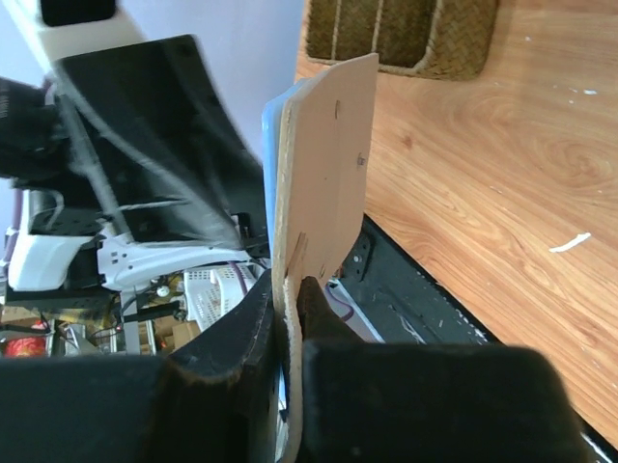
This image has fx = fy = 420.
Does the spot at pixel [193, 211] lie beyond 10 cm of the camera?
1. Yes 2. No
1
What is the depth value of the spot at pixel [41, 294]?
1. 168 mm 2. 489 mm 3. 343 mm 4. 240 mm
2
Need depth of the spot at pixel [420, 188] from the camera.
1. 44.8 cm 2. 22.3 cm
1
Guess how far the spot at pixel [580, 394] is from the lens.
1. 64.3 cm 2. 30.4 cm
2
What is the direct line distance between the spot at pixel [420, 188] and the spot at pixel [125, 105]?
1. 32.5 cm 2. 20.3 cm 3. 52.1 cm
1
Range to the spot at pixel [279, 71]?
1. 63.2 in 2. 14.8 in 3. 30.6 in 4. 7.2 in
3
